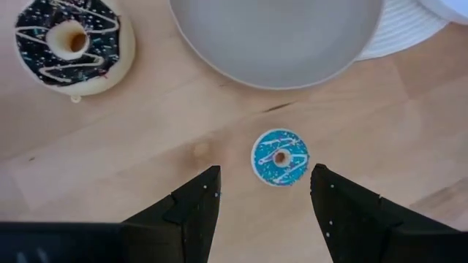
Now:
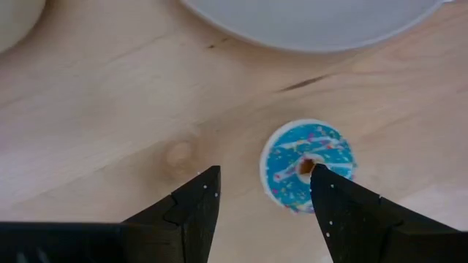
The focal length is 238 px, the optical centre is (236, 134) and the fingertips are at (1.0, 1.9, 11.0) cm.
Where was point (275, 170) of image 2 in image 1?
[259, 157]
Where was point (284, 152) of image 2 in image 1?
[264, 146]
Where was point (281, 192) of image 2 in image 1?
[263, 171]
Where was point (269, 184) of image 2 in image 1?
[256, 166]
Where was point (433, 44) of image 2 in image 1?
[359, 83]
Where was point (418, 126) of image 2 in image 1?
[353, 133]
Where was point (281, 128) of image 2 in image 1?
[264, 133]
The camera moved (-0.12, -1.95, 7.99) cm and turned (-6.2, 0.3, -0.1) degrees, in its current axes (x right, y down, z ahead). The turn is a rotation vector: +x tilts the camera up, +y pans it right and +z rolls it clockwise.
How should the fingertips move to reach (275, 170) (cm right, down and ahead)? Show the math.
In image 1: (259, 157)
Lens distortion: small
With the camera's turn undone = (259, 157) rotated by (6.2, -0.3, 0.1) degrees = (258, 131)
Disparity in y = 131 - 170 = -39 px
Pixels from centre = 131 - 134 = -3 px
Depth = (focal length · move down - pixels from centre · move ahead) / disparity = (238 · (-1.95) - (-3) · 7.99) / (-39) = (-464.1 - (-23.97)) / (-39) = -440.13 / (-39) = 11.3 cm
Right of the camera = (x - centre x) · depth / focal length = (275 - 236) · 11.3 / 238 = 1.9 cm
Down from the camera = (y - centre y) · depth / focal length = (170 - 134) · 11.3 / 238 = 1.7 cm
From the fingertips = (right, down, depth) - fingertips = (1.9, 1.7, 11.3) - (1.0, 1.9, 11.0) = (0.9, -0.2, 0.3) cm
Between the fingers? yes
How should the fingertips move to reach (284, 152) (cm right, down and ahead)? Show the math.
In image 1: (264, 146)
Lens distortion: small
With the camera's turn undone = (264, 146) rotated by (6.2, -0.3, 0.1) degrees = (263, 120)
Disparity in y = 120 - 152 = -32 px
Pixels from centre = 120 - 134 = -14 px
Depth = (focal length · move down - pixels from centre · move ahead) / disparity = (238 · (-1.95) - (-14) · 7.99) / (-32) = (-464.1 - (-111.86)) / (-32) = -352.24 / (-32) = 11.0 cm
Right of the camera = (x - centre x) · depth / focal length = (284 - 236) · 11.0 / 238 = 2.2 cm
Down from the camera = (y - centre y) · depth / focal length = (152 - 134) · 11.0 / 238 = 0.8 cm
From the fingertips = (right, down, depth) - fingertips = (2.2, 0.8, 11.0) - (1.0, 1.9, 11.0) = (1.2, -1.1, 0.0) cm
Between the fingers? yes
